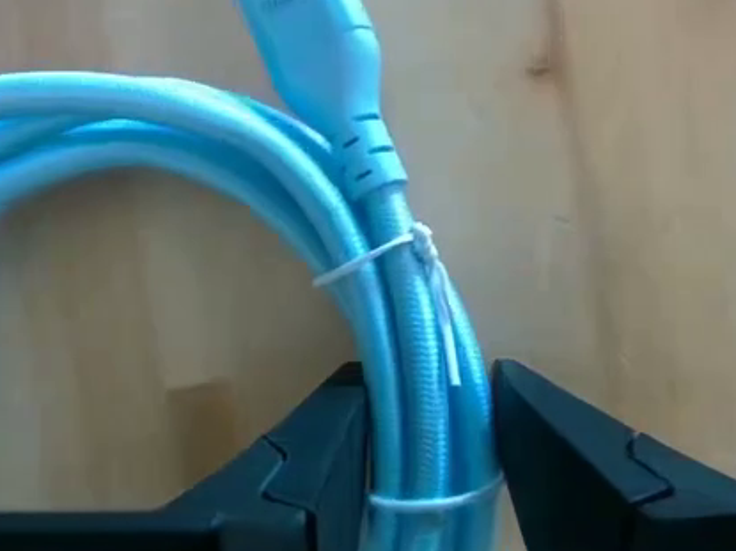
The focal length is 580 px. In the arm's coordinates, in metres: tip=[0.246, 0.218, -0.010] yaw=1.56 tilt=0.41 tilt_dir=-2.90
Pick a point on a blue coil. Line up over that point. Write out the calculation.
Blue coil: pixel (424, 443)
Where the gripper would land: (445, 392)
Error right in the picture: about -0.003 m
Error up in the picture: about -0.006 m
Picture right, in the arm's axes = (cos(yaw), sin(yaw)) = (cos(1.56), sin(1.56)) = (0.011, 1.000)
Picture up, in the arm's axes = (-sin(yaw), cos(yaw)) = (-1.000, 0.011)
Move = error right * picture right + error up * picture up = -0.003 * (0.011, 1.000) + (-0.006) * (-1.000, 0.011) = (0.006, -0.003) m
New position = tip + move = (0.246, 0.218) + (0.006, -0.003) = (0.252, 0.215) m
Distance to move = sqrt(0.006^2 + (-0.003)^2) = 0.007 m
Lined up before the move (within 0.02 m)? 0.007 < 0.02, so yes
